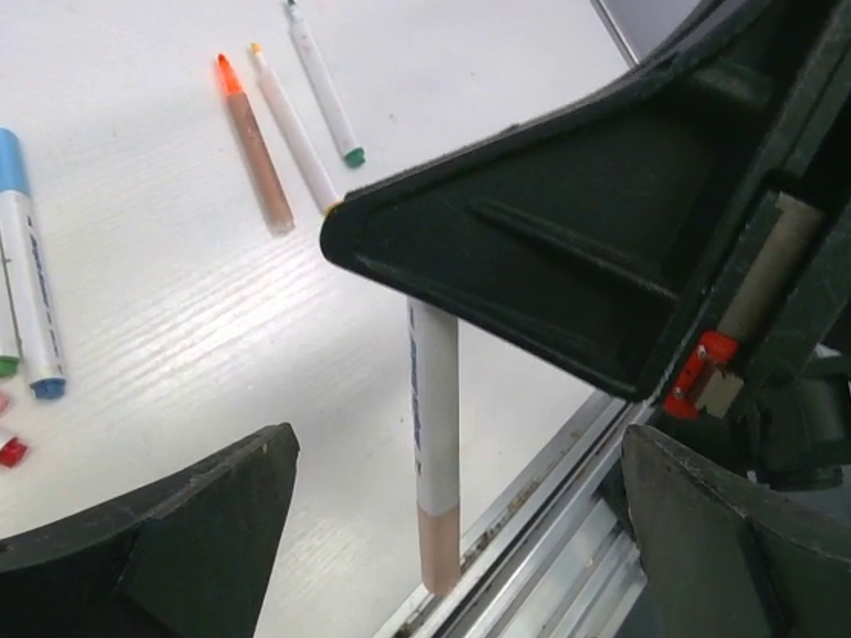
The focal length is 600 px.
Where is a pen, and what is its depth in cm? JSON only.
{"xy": [279, 214], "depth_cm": 33.0}
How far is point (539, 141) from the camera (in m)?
0.121
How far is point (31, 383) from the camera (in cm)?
25.0
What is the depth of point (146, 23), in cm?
31.7
